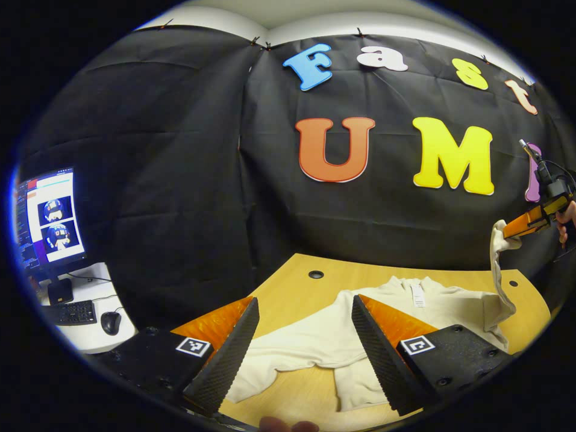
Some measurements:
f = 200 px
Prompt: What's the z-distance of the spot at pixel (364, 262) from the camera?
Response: 72.5 centimeters

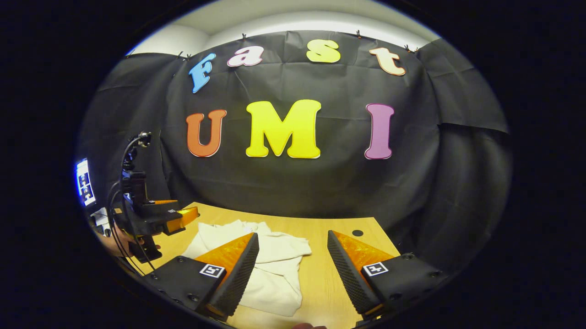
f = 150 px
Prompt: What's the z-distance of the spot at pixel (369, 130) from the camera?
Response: 62.9 centimeters

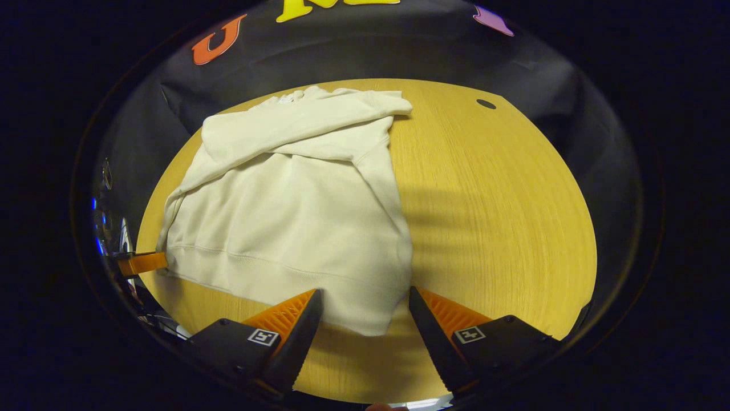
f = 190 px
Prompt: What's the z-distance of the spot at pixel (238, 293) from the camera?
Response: 14.2 centimeters

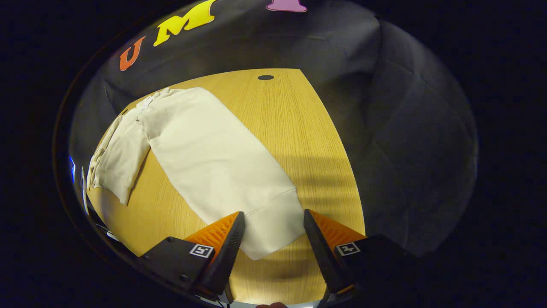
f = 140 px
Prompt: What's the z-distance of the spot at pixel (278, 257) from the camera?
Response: 11.7 centimeters

